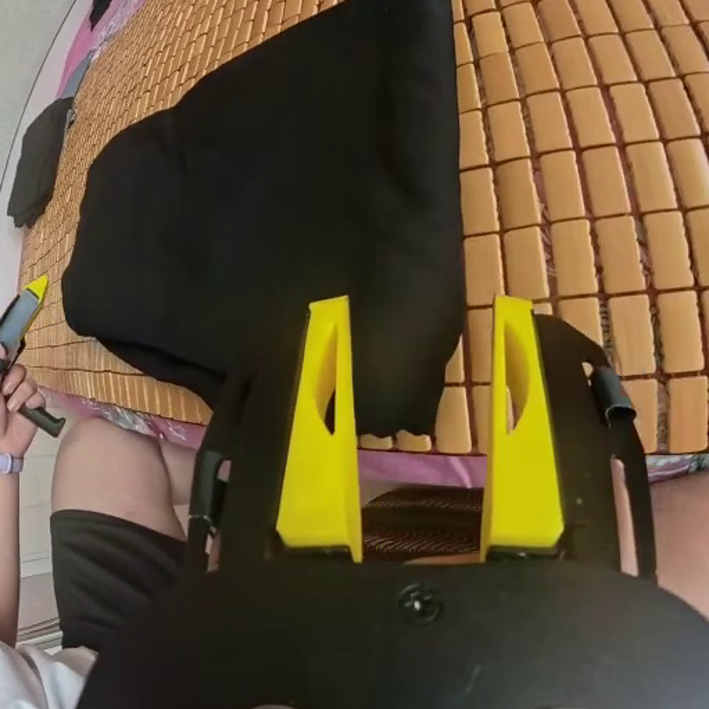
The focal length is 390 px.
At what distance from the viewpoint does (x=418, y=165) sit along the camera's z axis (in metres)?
0.190

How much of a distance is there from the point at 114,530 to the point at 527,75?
1.903 feet

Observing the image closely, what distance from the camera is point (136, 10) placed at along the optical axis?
0.605m

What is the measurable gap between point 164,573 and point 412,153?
46.8 centimetres

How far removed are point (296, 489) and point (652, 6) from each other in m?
0.302

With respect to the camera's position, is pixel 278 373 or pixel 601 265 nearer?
pixel 278 373

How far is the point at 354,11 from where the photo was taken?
0.213 meters

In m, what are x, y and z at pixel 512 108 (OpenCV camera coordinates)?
(0.088, -0.140, 0.181)

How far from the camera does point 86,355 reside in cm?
49.9

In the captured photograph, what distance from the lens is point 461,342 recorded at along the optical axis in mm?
203

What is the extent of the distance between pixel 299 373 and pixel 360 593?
0.174 feet

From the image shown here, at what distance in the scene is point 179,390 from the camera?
0.351 meters

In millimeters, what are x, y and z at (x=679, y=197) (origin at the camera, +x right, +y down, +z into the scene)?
(160, -73, 138)

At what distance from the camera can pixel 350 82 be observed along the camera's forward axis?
8.64 inches

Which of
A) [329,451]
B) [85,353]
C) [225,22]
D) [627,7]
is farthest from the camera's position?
[85,353]

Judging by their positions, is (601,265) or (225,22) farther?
(225,22)

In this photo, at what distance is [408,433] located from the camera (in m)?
0.215

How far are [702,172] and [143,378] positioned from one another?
49.2cm

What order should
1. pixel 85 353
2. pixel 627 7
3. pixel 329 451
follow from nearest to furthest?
1. pixel 329 451
2. pixel 627 7
3. pixel 85 353

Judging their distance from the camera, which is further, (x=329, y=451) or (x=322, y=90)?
(x=322, y=90)

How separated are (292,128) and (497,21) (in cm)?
16.1

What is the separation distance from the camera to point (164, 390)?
367 mm

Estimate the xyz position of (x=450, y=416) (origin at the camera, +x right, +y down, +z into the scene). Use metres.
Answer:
(0.051, 0.035, 0.206)
